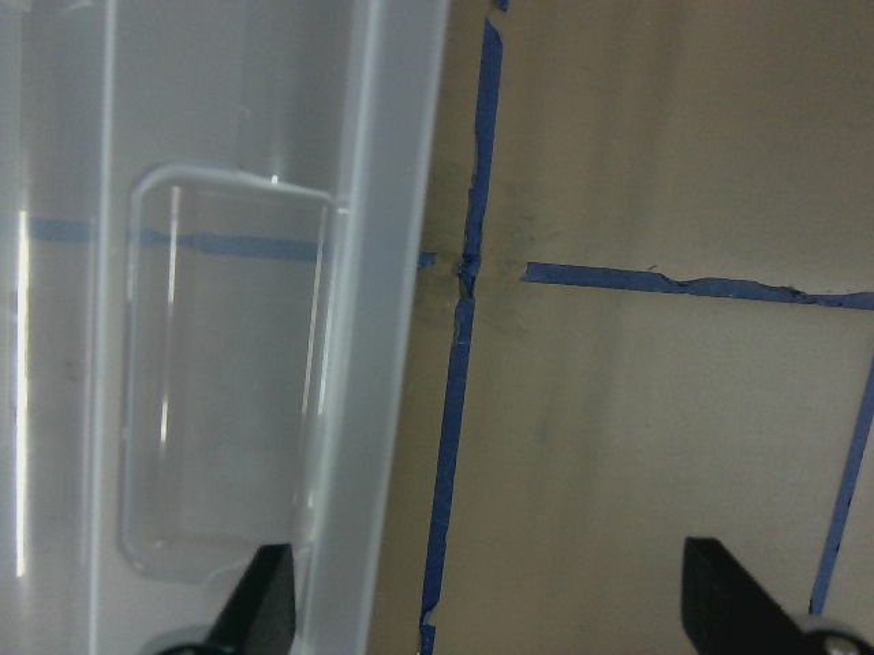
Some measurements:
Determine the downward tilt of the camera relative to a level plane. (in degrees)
76

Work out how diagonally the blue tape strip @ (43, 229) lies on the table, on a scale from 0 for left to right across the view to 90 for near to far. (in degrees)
7

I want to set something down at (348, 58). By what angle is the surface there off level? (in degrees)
0

